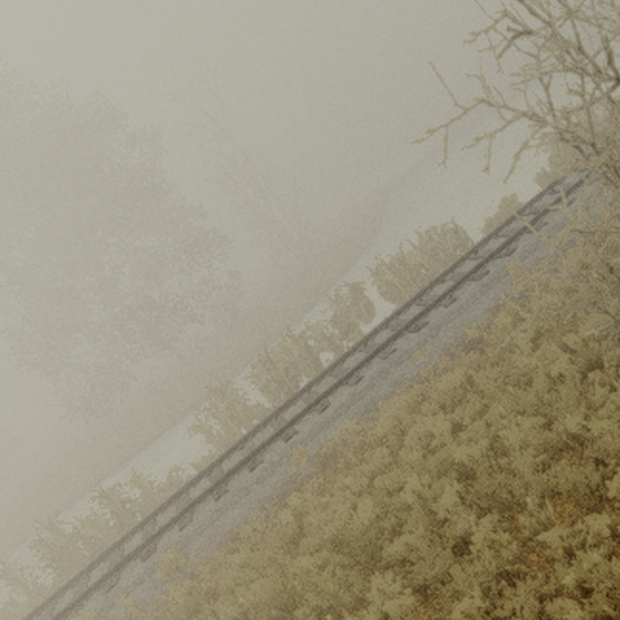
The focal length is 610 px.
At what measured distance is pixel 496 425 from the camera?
30.4 feet

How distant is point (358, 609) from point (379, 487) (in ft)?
8.34

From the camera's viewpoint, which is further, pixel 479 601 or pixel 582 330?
pixel 582 330

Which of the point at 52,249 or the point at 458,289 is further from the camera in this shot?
the point at 52,249

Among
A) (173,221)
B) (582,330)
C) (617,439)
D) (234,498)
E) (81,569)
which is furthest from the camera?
(173,221)

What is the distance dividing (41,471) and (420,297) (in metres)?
31.7

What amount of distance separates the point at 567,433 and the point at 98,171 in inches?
1120

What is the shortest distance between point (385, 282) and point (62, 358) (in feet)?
68.6

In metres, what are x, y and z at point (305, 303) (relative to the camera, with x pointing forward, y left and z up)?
(31.51, 0.07, 0.16)

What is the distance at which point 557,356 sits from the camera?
9770 mm

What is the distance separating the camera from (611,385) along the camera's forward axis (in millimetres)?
8278

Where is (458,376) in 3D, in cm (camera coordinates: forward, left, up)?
(1117, -280, -125)

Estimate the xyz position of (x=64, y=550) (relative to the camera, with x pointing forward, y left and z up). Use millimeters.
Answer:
(17845, 6985, -6983)

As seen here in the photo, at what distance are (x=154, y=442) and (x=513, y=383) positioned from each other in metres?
21.0

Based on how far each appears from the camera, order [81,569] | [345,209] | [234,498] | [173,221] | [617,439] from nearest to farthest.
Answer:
1. [617,439]
2. [234,498]
3. [81,569]
4. [173,221]
5. [345,209]

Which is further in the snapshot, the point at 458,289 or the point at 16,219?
the point at 16,219

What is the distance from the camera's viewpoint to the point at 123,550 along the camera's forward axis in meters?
14.7

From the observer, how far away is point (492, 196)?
87.4 feet

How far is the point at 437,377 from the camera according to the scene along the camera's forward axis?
1150cm

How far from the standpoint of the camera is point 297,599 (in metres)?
8.82

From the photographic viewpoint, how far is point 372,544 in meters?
8.48

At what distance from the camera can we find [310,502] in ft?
36.3
